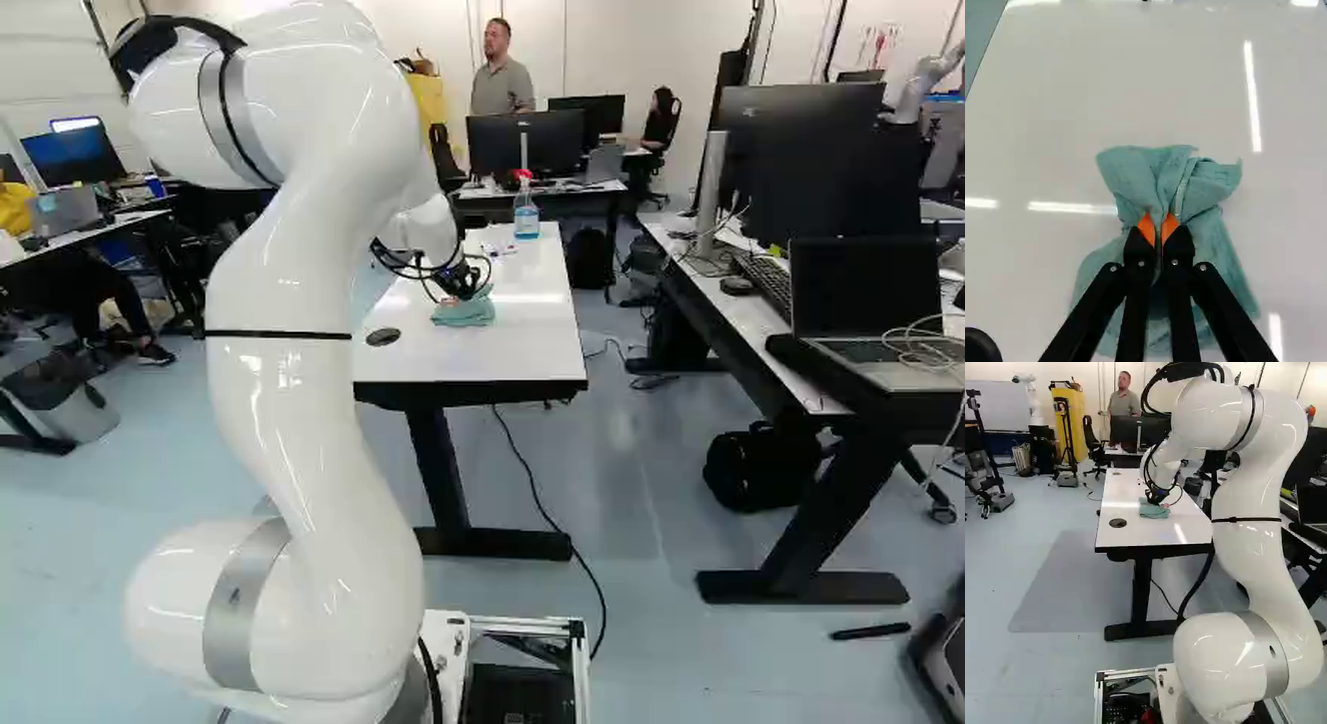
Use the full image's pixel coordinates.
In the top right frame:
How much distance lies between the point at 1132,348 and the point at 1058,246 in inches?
6.32

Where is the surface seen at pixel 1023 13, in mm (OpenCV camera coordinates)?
(-217, -299, 343)

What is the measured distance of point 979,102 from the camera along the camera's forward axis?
28.4 centimetres

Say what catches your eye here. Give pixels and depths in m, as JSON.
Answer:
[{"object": "white table", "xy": [1319, 290], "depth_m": 0.174}, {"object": "green towel", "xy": [1135, 170], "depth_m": 0.193}]

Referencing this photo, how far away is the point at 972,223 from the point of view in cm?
22.5

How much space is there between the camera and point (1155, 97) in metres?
0.267

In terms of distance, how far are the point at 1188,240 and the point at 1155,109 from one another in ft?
0.623

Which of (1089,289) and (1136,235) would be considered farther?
(1136,235)

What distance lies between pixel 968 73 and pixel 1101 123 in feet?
6.068

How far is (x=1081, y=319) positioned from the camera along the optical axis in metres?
0.091

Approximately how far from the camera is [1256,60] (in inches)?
10.95

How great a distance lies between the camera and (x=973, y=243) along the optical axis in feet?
0.713

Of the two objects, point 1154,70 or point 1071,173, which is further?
point 1154,70

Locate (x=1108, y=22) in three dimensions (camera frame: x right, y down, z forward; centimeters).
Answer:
(-6.2, -26.8, 32.2)

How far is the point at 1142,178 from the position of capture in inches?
7.39

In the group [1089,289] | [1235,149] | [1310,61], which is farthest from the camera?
[1310,61]

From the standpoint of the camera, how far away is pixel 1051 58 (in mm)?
302

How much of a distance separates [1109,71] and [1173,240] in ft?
0.883
